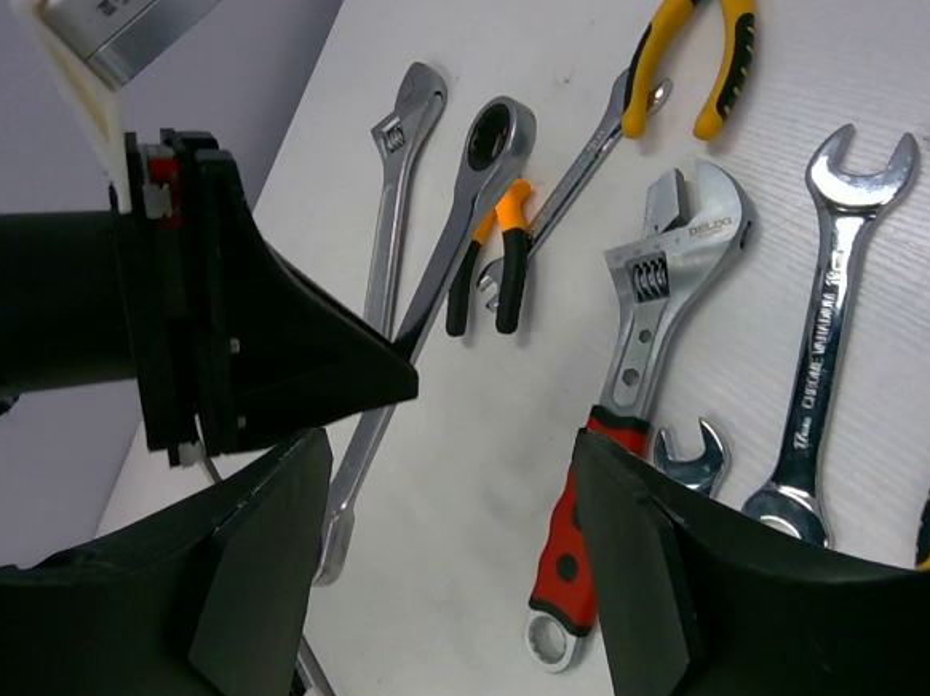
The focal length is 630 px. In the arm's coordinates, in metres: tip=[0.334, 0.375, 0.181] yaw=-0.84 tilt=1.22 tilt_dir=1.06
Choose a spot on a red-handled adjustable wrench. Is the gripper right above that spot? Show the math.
Red-handled adjustable wrench: pixel (633, 358)
Where the gripper would land: (715, 471)
Offset right in the image ≈ -0.031 m
Offset up in the image ≈ 0.054 m
Image right, in the arm's axes = (cos(yaw), sin(yaw)) = (cos(-0.84), sin(-0.84)) = (0.667, -0.745)
Image up, in the arm's axes = (-sin(yaw), cos(yaw)) = (0.745, 0.667)
Move = offset right × image right + offset up × image up = -0.031 × (0.667, -0.745) + 0.054 × (0.745, 0.667) = (0.020, 0.059) m
Target = tip + move = (0.334, 0.375) + (0.020, 0.059) = (0.354, 0.434) m
Distance to move = √(0.020² + 0.059²) = 0.062 m
Lined up (within 0.02 m)? 0.062 ≥ 0.02, so no
